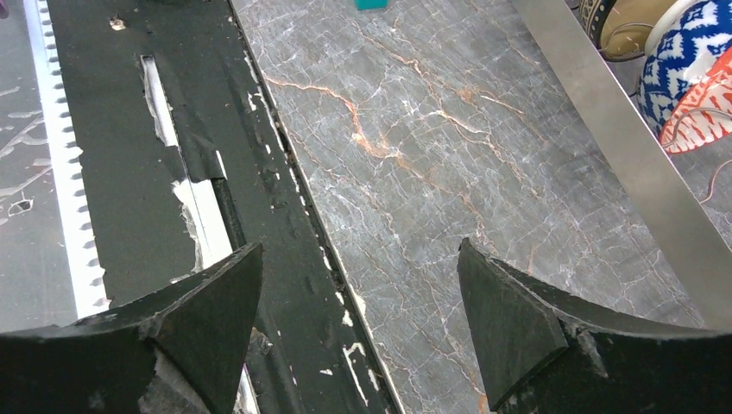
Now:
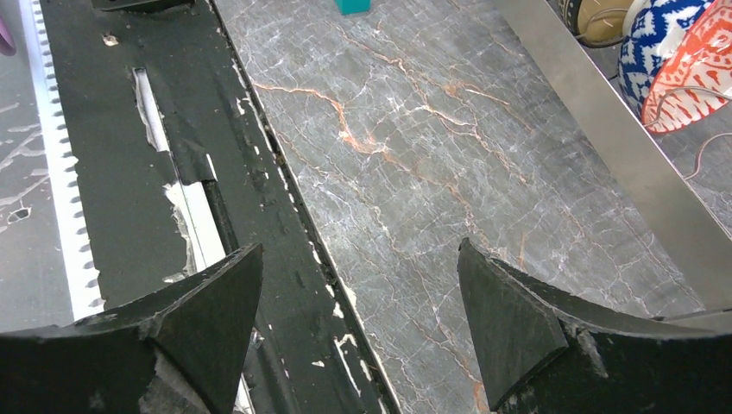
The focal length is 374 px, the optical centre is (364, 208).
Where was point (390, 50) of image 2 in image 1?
[406, 50]
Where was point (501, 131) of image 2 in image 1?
[514, 141]
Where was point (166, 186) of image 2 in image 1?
[174, 183]
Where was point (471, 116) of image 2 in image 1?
[485, 124]
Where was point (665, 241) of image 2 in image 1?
[677, 265]
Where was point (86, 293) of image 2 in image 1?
[91, 292]
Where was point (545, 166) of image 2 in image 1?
[556, 179]
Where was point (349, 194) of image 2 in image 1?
[361, 199]
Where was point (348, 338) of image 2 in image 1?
[356, 347]
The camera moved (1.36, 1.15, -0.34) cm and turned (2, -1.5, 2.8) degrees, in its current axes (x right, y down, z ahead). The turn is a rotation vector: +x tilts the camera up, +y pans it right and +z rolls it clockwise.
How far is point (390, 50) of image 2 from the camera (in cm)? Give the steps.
Match in image 1: (406, 50)
Lens distortion: small
With the camera's turn undone = (406, 50) rotated by (-2, 1.5, -2.8) degrees = (408, 63)
Parallax in x = 408 - 390 = 18 px
Pixels from centre = 408 - 364 = 44 px
Depth = (focal length * move right - pixels from centre * move ahead) / parallax = (374 * 1.36 - 44 * (-0.34)) / 18 = (508.64 - (-14.96)) / 18 = 523.6 / 18 = 29.1 cm
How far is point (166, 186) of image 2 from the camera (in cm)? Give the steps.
Match in image 1: (174, 183)
Lens distortion: small
With the camera's turn undone = (174, 183) rotated by (-2, 1.5, -2.8) degrees = (186, 205)
Parallax in x = 186 - 166 = 20 px
Pixels from centre = 186 - 364 = -178 px
Depth = (focal length * move right - pixels from centre * move ahead) / parallax = (374 * 1.36 - (-178) * (-0.34)) / 20 = (508.64 - 60.52) / 20 = 448.12 / 20 = 22.4 cm
